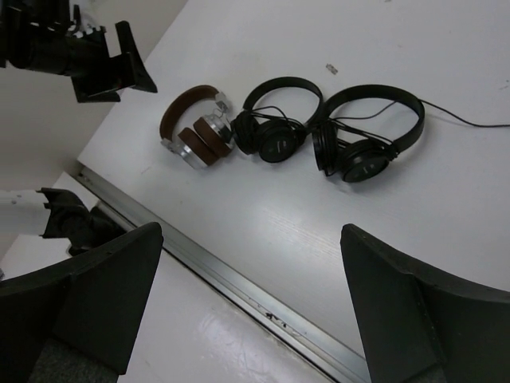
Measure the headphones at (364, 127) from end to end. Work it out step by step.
Physical size: about 17.1 cm
Edge pixels: (318, 167), (406, 92)
Size in the image = sqrt((406 - 318)^2 + (167 - 92)^2) = 116 px
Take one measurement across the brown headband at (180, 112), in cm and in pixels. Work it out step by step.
Physical size: about 13.9 cm
Edge pixels: (160, 133), (208, 85)
Size in the image = sqrt((208 - 160)^2 + (133 - 85)^2) = 68 px
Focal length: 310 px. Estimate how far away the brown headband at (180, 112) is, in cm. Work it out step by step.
Depth = focal length * physical size / size in the image = 310 * 13.9 / 68 = 63.4 cm
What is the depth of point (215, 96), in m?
0.60
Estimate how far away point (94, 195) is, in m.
0.70
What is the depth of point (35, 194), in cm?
49.1
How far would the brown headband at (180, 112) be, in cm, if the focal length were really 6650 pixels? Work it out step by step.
Depth = focal length * physical size / size in the image = 6650 * 13.9 / 68 = 1359.3 cm
